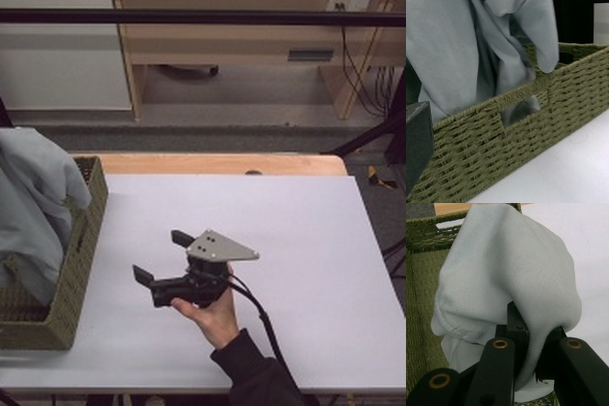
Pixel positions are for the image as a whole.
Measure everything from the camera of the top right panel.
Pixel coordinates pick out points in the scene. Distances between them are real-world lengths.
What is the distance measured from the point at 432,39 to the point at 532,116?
159 mm

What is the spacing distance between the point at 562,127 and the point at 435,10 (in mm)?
240

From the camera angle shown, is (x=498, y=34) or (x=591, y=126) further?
(x=591, y=126)

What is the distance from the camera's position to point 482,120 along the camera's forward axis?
10.55 inches

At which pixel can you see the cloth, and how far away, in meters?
[462,38], 0.251 meters

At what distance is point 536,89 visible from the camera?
0.298 meters

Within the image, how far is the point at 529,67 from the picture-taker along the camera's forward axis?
1.009ft

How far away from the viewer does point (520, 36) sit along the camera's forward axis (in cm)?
28.7

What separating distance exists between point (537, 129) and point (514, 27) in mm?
144

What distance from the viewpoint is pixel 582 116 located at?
369 millimetres

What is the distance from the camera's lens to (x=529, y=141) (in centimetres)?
32.1

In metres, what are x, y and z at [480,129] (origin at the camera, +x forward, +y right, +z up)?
(0.270, -0.032, -0.033)

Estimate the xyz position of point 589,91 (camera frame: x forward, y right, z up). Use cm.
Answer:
(36.1, 13.3, 1.7)

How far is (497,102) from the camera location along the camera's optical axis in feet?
0.890

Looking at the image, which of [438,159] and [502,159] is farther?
[502,159]

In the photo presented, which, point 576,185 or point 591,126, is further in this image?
point 591,126

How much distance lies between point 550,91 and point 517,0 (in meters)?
0.129

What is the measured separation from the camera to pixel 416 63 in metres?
0.237

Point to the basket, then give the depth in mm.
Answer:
[513,127], 297 mm
